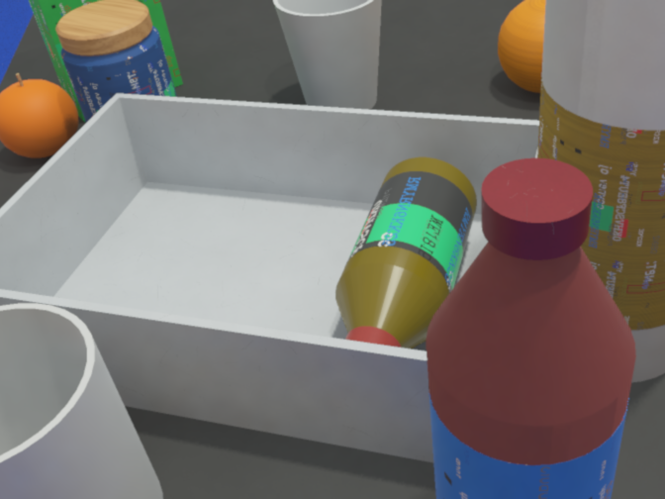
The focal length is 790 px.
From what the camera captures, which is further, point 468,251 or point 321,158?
point 321,158

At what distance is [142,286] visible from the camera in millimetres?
512

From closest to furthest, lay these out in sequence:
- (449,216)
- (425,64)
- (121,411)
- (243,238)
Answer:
(121,411) < (449,216) < (243,238) < (425,64)

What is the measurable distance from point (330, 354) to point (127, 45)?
0.306 m

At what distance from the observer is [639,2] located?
0.281m

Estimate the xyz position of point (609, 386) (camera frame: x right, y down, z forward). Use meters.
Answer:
(0.082, 0.041, 0.231)

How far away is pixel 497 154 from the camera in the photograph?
49.2 centimetres

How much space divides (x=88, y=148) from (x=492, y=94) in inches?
12.63

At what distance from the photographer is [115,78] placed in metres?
0.561

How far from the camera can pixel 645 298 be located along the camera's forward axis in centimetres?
36.9

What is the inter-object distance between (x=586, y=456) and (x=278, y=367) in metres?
0.169

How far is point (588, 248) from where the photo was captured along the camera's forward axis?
0.361 metres

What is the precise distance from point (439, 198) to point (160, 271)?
0.192 m

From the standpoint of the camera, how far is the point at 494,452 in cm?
24.4

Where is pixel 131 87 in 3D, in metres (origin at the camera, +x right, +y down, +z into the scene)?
(-0.142, -0.114, 0.568)

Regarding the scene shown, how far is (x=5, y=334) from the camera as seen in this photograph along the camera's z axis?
0.361 meters

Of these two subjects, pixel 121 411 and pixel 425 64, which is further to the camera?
pixel 425 64
